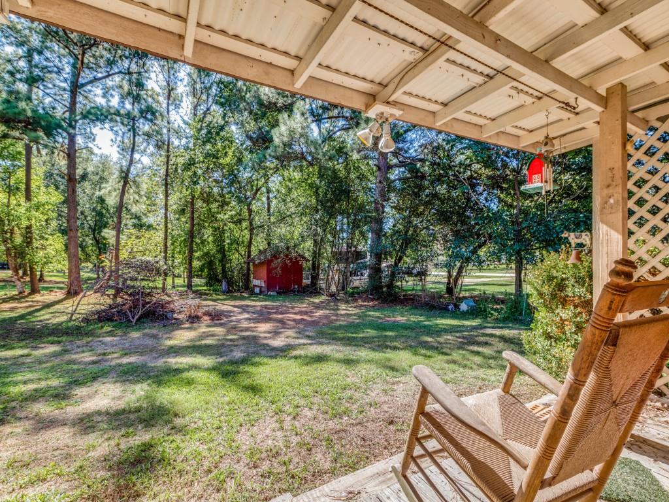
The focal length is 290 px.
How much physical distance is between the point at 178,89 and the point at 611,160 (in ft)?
48.5

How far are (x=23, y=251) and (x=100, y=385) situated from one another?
9.51 metres

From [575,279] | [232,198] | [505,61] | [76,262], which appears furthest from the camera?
[232,198]

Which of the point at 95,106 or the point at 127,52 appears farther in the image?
the point at 127,52

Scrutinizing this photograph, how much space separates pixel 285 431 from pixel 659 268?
3.31 m

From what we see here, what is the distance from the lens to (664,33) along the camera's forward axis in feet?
5.89

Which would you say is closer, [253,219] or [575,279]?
[575,279]

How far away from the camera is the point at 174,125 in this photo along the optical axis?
40.9 ft

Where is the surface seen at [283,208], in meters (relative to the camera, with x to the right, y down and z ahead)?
(-2.07, -1.70, 11.90)

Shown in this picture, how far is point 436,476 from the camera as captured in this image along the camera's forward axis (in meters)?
1.66

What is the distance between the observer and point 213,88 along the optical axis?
12.5 metres

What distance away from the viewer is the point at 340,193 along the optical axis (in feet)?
33.9

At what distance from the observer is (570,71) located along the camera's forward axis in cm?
214

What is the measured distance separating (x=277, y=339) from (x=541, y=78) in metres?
4.64

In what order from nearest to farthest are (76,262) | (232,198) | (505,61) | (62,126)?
1. (505,61)
2. (62,126)
3. (76,262)
4. (232,198)

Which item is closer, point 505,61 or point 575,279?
point 505,61

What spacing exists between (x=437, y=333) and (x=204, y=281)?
16.1m

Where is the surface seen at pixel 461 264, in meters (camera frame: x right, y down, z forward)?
(3.60, 0.38, 8.34)

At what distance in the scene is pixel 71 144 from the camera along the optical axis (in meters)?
8.91

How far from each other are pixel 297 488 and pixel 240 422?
2.84ft

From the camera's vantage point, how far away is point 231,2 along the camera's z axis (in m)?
1.57

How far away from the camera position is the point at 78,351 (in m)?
4.22

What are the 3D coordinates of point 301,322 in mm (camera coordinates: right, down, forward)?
(-729, 1581, 6500)
